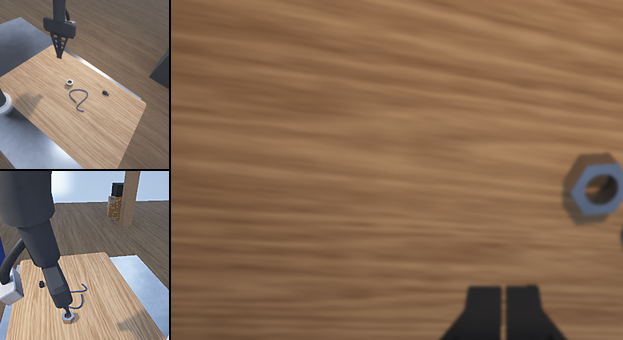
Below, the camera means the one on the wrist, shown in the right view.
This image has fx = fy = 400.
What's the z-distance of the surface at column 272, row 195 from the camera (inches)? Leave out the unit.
10.0

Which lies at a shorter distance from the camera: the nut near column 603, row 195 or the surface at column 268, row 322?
nut near column 603, row 195

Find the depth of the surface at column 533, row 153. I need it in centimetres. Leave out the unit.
22.4

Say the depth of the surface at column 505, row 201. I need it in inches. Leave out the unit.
9.4

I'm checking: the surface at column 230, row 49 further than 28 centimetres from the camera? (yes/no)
no

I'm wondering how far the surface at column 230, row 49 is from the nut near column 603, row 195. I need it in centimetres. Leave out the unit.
21.0

